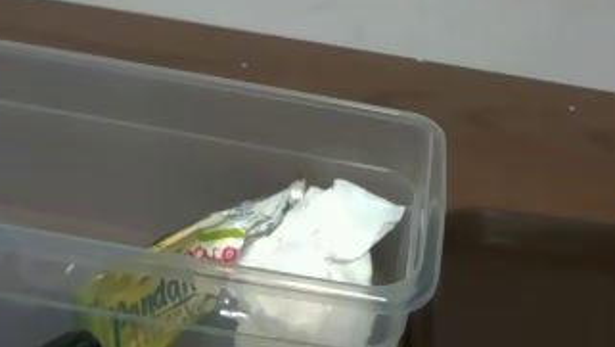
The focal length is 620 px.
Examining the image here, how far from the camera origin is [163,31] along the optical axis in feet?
2.000

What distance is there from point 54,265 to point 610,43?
1.708 ft

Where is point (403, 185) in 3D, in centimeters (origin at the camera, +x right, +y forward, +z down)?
(4.9, 31.1, 0.6)

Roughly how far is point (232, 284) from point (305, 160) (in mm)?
127

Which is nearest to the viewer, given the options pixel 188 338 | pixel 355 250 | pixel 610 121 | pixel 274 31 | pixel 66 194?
pixel 188 338

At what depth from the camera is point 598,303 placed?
336mm

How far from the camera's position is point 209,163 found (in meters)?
0.342

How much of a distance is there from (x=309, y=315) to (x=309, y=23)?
438 millimetres

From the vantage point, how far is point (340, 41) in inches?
24.18

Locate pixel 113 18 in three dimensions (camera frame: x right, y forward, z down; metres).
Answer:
(-0.183, 0.625, -0.150)

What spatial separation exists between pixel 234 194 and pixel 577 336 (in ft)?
0.650

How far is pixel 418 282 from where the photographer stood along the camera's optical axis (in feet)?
0.699

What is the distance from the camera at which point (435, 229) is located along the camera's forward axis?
0.238 meters

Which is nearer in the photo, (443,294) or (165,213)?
(443,294)

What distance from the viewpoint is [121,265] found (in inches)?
8.42

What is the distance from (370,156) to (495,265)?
111 mm

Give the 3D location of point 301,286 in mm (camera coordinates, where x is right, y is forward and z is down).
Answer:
(-1, 206, 36)

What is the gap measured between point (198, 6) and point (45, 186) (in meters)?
0.307

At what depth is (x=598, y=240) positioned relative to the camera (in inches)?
14.84

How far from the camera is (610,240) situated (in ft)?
1.236

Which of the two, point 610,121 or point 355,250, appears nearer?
point 355,250

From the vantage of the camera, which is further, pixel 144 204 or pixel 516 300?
pixel 144 204

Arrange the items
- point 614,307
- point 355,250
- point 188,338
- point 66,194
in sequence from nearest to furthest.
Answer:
point 188,338 → point 355,250 → point 614,307 → point 66,194
